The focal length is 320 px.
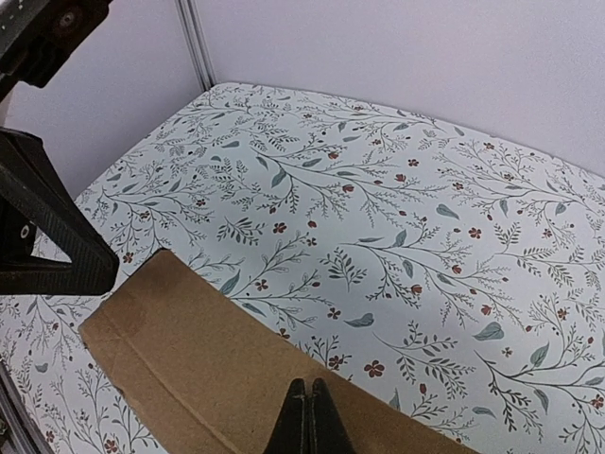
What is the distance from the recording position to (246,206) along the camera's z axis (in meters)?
0.417

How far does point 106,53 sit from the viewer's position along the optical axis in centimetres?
48.2

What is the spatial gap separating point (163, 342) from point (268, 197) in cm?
32.2

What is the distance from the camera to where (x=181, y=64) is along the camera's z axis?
65.6 cm

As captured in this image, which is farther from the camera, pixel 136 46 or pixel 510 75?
pixel 136 46

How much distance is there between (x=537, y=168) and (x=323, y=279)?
0.376m

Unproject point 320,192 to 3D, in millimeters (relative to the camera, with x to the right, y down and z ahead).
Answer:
(22, -43, 419)

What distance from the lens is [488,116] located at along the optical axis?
1.485 feet

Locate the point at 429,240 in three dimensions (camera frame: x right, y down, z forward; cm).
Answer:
(14.3, 1.7, 34.8)

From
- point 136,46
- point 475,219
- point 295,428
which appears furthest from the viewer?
point 136,46

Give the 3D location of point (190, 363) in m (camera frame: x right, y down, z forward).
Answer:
(-0.041, 0.051, 0.106)

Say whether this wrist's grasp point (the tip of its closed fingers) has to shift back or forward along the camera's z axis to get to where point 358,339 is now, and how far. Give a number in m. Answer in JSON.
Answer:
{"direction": "forward", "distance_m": 0.193}

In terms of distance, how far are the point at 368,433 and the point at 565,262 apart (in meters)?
0.365

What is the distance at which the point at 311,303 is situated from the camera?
0.317 metres

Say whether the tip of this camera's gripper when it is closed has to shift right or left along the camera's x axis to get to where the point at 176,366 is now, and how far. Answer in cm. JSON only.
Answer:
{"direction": "left", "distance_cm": 4.8}

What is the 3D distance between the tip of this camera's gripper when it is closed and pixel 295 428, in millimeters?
29

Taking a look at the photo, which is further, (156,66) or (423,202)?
(156,66)

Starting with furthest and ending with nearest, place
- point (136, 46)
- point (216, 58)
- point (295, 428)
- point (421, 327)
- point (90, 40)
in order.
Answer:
point (216, 58), point (136, 46), point (90, 40), point (421, 327), point (295, 428)

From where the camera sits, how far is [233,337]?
114mm

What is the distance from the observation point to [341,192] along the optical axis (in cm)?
41.4

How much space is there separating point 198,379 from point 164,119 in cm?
70.6

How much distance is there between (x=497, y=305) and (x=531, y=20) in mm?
387

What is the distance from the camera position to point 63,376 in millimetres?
276

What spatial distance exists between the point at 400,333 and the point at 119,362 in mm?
247

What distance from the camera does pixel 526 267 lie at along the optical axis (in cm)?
30.5

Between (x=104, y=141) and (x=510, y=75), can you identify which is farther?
(x=104, y=141)

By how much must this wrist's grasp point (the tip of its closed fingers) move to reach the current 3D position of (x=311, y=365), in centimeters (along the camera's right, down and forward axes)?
(0.2, -0.4, 1.2)
